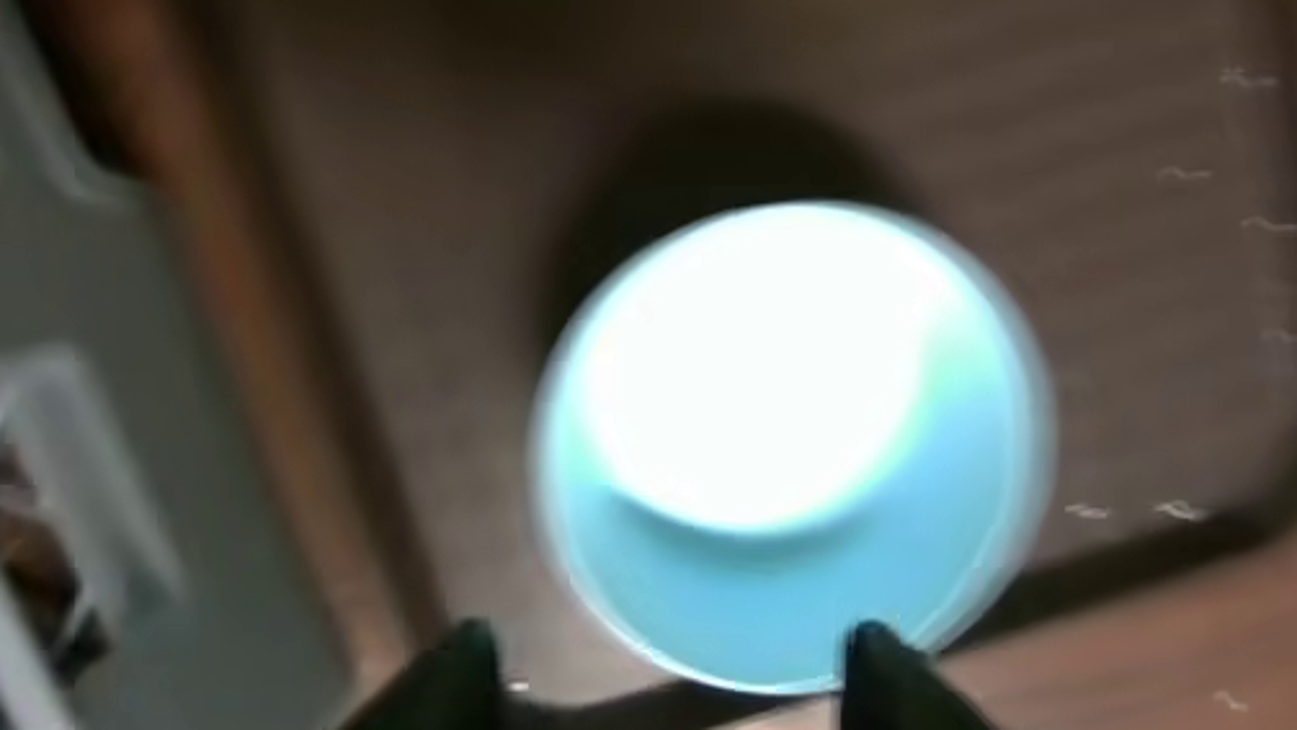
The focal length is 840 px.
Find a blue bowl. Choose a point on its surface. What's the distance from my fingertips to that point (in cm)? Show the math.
Where the fingertips would meet: pixel (650, 669), depth ≈ 9.5 cm
Blue bowl: pixel (731, 581), depth ≈ 24.0 cm
Ahead = object depth - fingertip depth = 24.0 - 9.5 = 14.5 cm
Right of the fingertips ≈ 2.2 cm
Down from the fingertips ≈ 2.6 cm
Straight-line distance = sqrt(ahead^2 + right^2 + down^2) = sqrt(14.5^2 + 2.2^2 + 2.6^2) = 14.9 cm
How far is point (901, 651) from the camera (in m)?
0.082
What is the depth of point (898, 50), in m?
0.225
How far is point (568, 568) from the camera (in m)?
0.241
